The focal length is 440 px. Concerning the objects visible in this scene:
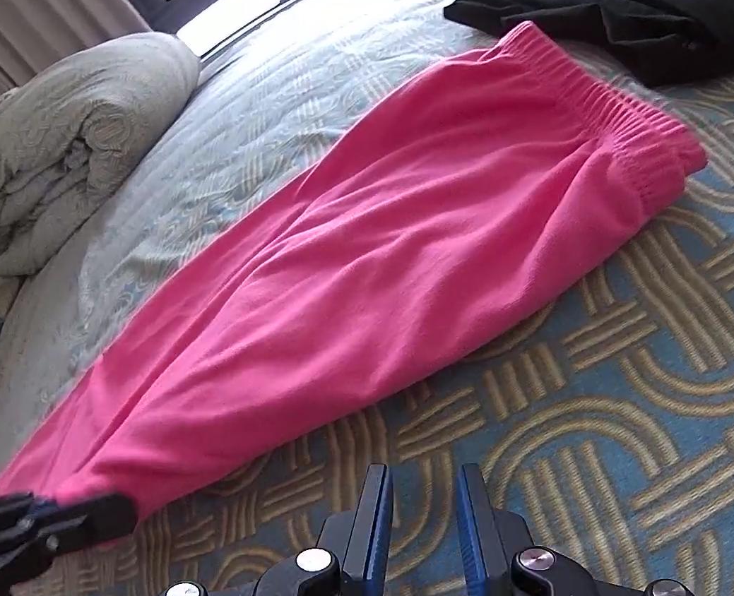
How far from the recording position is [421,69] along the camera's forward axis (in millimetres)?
327

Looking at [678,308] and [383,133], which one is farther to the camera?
[383,133]

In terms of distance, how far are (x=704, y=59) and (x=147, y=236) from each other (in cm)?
53.3

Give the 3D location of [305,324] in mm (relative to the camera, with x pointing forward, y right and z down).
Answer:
(145, -21, 9)

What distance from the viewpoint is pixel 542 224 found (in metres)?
0.132

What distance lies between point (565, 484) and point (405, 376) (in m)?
0.057

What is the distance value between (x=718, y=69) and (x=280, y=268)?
256 mm

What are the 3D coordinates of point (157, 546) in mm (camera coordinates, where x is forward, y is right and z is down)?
(162, -103, 110)

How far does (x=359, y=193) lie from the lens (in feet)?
0.641

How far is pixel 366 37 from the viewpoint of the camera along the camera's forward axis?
0.483 meters

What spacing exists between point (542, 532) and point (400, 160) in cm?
16.8

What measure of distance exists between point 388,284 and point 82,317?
1.656 ft

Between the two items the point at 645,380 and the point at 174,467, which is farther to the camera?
the point at 174,467

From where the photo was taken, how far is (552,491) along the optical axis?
0.332 feet

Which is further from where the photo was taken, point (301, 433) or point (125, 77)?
point (125, 77)

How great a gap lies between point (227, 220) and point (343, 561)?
1.032ft

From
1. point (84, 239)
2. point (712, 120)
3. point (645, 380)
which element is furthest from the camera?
point (84, 239)

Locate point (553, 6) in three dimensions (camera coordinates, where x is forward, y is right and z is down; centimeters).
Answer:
(25.4, 12.9, -23.0)

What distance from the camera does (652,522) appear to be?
0.082 meters

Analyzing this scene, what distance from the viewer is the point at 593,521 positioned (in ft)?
0.299

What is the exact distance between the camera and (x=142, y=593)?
152 millimetres

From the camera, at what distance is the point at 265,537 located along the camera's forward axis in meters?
0.137

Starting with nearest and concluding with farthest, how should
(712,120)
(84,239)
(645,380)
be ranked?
1. (645,380)
2. (712,120)
3. (84,239)
